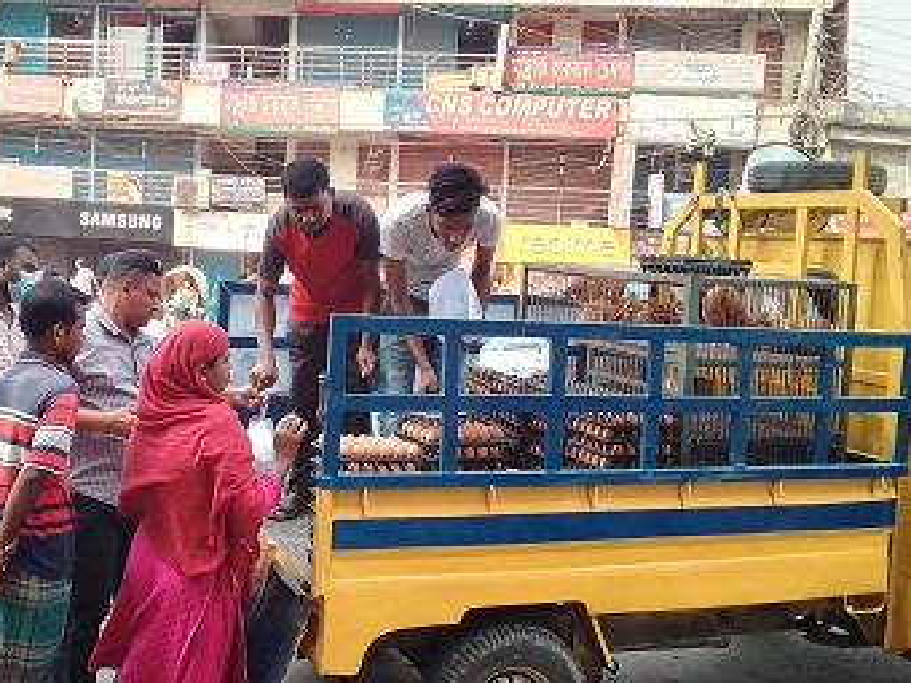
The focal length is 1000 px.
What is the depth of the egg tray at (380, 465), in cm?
337.3
